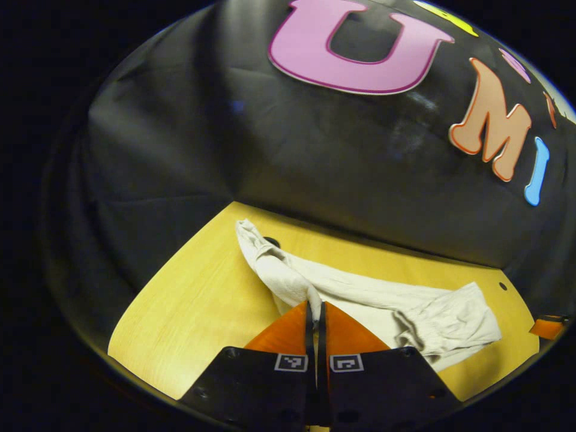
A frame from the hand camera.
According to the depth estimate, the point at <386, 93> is 214mm from the camera.
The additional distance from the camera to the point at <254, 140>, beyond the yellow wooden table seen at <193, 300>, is 86mm.
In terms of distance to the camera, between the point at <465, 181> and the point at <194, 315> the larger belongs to the point at <465, 181>.
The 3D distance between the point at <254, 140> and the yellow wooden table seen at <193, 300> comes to 328mm.
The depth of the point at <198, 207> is 435mm.
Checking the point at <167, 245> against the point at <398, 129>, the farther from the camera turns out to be the point at <167, 245>.
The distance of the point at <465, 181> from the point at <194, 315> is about 561mm.
